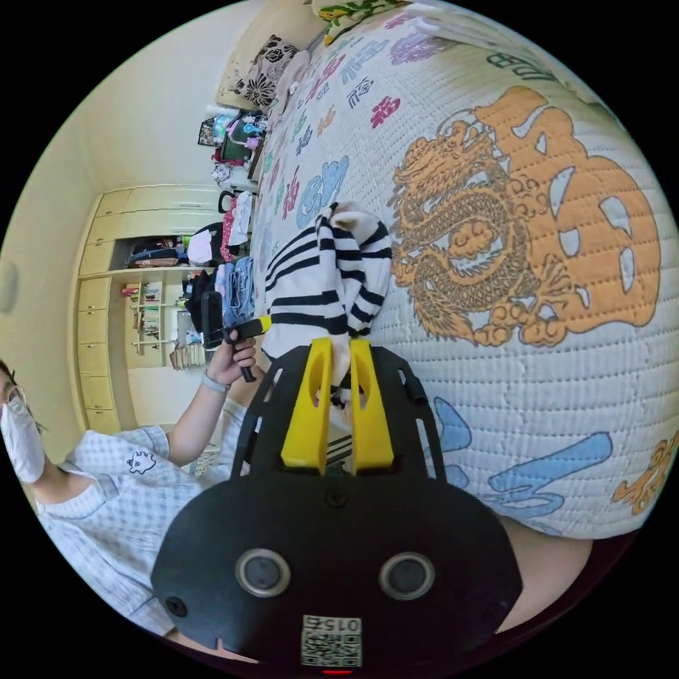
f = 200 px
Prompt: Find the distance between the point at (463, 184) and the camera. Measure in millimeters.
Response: 79

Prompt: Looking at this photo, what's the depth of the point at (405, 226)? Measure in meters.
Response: 0.122

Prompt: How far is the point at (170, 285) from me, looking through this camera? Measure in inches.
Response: 84.8

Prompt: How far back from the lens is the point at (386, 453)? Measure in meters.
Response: 0.060

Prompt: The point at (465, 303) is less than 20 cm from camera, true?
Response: yes

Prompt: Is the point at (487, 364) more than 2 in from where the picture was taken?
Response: yes

